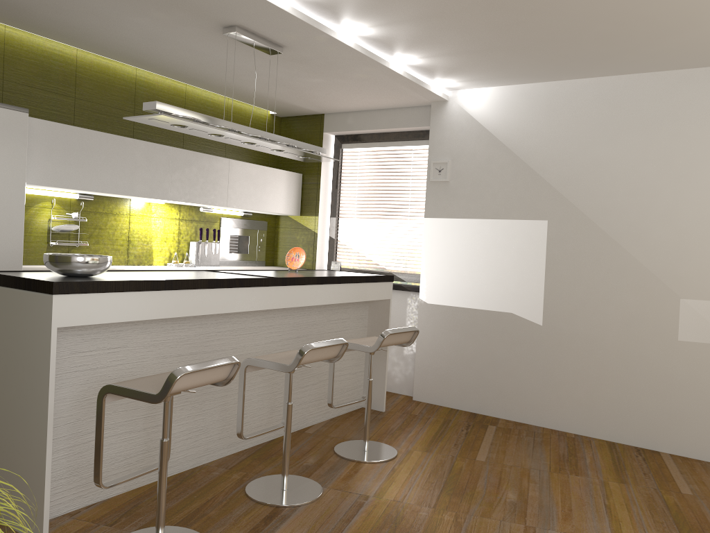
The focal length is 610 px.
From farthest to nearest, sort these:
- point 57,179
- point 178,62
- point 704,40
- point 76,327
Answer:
1. point 178,62
2. point 57,179
3. point 704,40
4. point 76,327

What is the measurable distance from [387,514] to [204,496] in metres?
0.96

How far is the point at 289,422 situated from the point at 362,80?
9.19 feet

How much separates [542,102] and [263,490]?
360 cm

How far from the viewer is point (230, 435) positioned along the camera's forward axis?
12.7 ft

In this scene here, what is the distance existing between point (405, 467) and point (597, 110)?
302 centimetres

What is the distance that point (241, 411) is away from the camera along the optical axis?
3271 mm

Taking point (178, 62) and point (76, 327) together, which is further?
point (178, 62)

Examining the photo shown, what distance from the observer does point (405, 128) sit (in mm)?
5736

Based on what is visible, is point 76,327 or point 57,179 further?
point 57,179

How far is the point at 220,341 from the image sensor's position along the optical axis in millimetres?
3736

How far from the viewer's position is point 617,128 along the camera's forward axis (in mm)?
4623

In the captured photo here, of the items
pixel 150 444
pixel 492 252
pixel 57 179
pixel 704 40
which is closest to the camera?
pixel 150 444

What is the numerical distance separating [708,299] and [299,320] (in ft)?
9.42

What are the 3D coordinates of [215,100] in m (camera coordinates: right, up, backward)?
(-1.30, 1.54, -5.72)

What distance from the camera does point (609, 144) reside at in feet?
15.3

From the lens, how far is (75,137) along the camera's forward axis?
13.8 feet

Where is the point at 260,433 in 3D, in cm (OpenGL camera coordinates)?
(-52, -92, -340)

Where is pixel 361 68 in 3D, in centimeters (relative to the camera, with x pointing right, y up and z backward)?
(5, 146, -454)

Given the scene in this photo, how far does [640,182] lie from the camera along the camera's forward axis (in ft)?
14.9

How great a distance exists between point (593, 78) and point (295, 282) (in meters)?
2.80

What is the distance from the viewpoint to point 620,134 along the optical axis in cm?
461

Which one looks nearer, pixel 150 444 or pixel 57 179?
pixel 150 444
